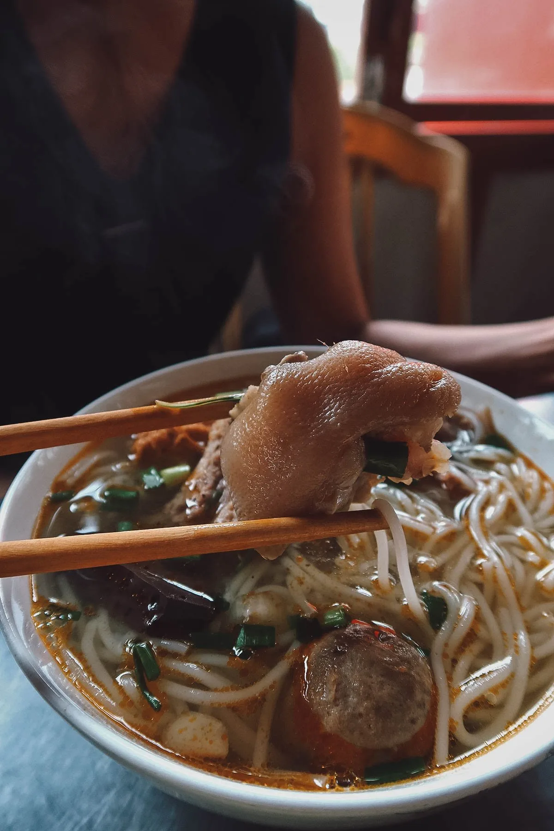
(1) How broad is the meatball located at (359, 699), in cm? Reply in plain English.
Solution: Close to 4.1 cm.
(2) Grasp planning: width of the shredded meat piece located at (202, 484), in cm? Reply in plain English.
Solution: Roughly 1.6 cm.
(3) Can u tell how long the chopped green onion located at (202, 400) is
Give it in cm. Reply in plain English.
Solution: It's about 2.7 cm long.
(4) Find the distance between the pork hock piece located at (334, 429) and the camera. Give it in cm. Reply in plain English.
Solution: The camera is 19.1 cm from the pork hock piece located at (334, 429).
